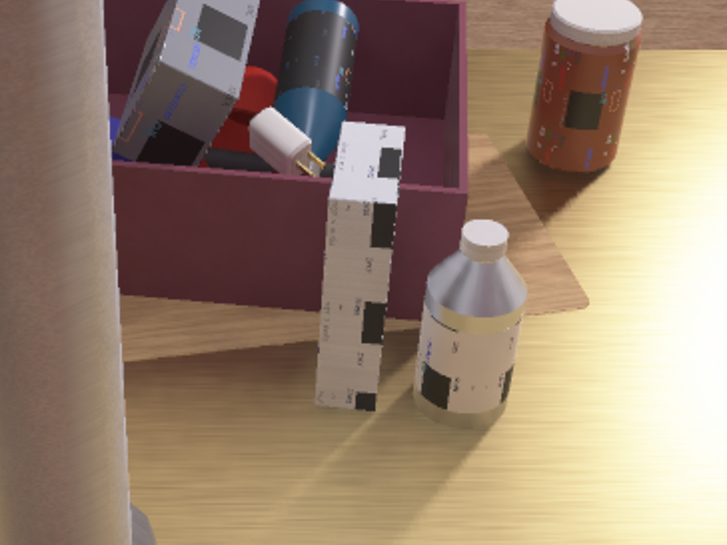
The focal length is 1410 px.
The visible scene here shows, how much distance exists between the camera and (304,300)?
1082 millimetres

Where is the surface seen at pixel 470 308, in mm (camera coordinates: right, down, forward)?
(70, 24, 936)

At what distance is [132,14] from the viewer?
126.8 cm

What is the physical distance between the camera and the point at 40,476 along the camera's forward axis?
1.896 feet

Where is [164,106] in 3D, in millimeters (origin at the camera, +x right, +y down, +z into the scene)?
(-146, -122, 1036)

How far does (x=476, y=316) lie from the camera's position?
93.6 cm

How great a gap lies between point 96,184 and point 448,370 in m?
0.490

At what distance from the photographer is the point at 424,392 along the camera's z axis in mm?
996

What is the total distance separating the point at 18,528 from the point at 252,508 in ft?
1.101

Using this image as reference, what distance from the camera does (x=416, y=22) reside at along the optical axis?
1261 millimetres

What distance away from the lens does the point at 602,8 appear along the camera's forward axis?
1.213 meters

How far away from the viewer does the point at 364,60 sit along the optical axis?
1.286m

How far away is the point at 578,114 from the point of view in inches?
48.28

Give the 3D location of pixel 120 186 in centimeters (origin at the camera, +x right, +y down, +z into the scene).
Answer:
(-17.7, -6.3, 102.6)
